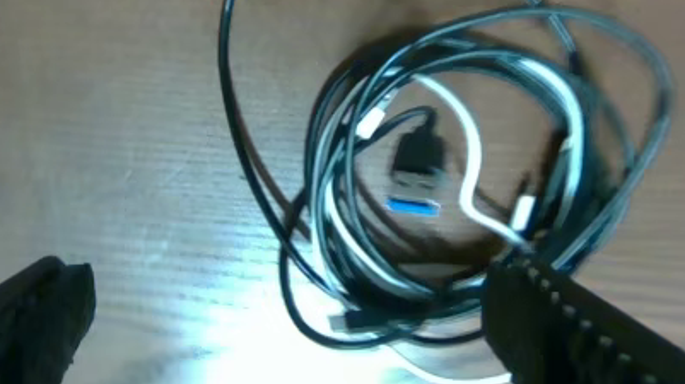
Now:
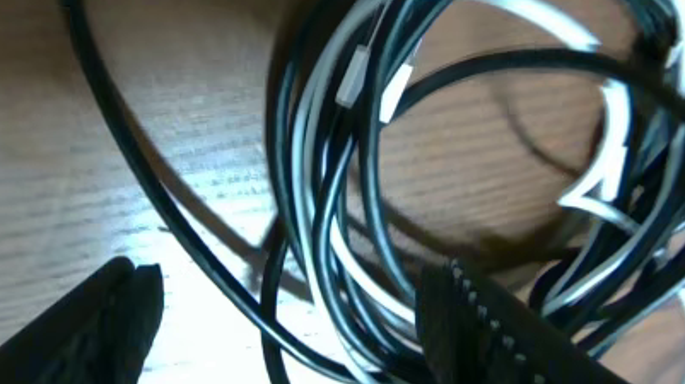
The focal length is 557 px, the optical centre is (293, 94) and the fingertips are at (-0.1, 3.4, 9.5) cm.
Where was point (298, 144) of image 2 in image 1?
[321, 146]
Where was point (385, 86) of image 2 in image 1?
[360, 119]
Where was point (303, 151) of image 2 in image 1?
[323, 151]
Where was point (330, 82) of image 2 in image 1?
[344, 114]
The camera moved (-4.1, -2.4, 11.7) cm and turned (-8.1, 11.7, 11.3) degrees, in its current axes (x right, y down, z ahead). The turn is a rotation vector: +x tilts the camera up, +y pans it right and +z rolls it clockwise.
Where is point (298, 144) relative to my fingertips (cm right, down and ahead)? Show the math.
Same point in image 1: (321, 146)
Lens distortion: small
With the camera's turn undone = (321, 146) rotated by (8.1, -11.7, -11.3) degrees = (209, 72)
Disparity in x = 209 - 298 = -89 px
Pixels from centre = 209 - 293 = -84 px
Depth = (focal length * move right - pixels from centre * move ahead) / disparity = (557 * (-4.1) - (-84) * 11.7) / (-89) = (-2283.7 - (-982.8)) / (-89) = -1300.9 / (-89) = 14.6 cm
Right of the camera = (x - centre x) * depth / focal length = (298 - 293) * 14.6 / 557 = 0.1 cm
Down from the camera = (y - centre y) * depth / focal length = (144 - 94) * 14.6 / 557 = 1.3 cm
Offset = (right, down, depth) - fingertips = (0.1, 1.3, 14.6) - (-0.1, 3.4, 9.5) = (0.2, -2.1, 5.1) cm
Between the fingers? no
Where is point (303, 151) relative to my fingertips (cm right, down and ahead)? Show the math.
Same point in image 1: (323, 151)
Lens distortion: small
With the camera's turn undone = (323, 151) rotated by (8.1, -11.7, -11.3) degrees = (212, 77)
Disparity in x = 212 - 303 = -91 px
Pixels from centre = 212 - 293 = -81 px
Depth = (focal length * move right - pixels from centre * move ahead) / disparity = (557 * (-4.1) - (-81) * 11.7) / (-91) = (-2283.7 - (-947.7)) / (-91) = -1336 / (-91) = 14.7 cm
Right of the camera = (x - centre x) * depth / focal length = (303 - 293) * 14.7 / 557 = 0.3 cm
Down from the camera = (y - centre y) * depth / focal length = (151 - 94) * 14.7 / 557 = 1.5 cm
Offset = (right, down, depth) - fingertips = (0.3, 1.5, 14.7) - (-0.1, 3.4, 9.5) = (0.4, -1.9, 5.2) cm
Between the fingers? no
